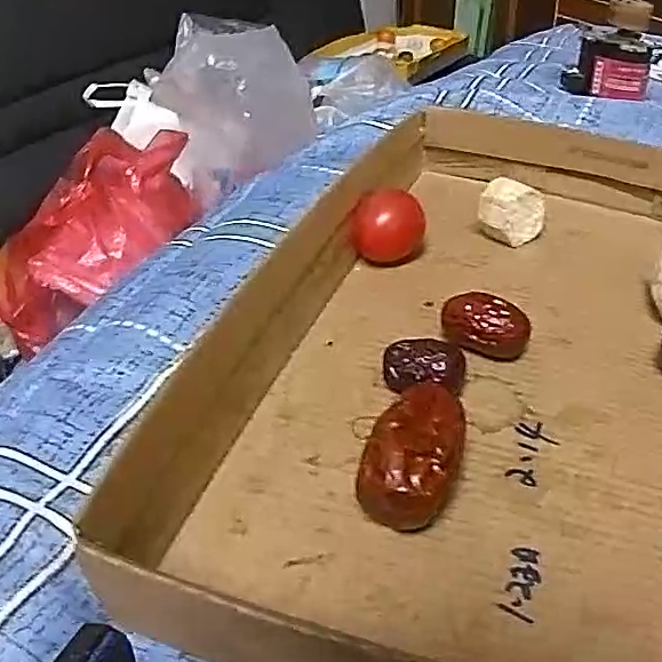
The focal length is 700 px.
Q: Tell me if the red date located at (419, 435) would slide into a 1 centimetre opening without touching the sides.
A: No.
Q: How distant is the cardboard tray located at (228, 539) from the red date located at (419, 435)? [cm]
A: Approx. 6.1 centimetres.
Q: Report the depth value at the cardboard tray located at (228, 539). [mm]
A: Approx. 188 millimetres.
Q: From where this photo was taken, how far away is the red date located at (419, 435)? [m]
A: Approx. 0.186 metres.
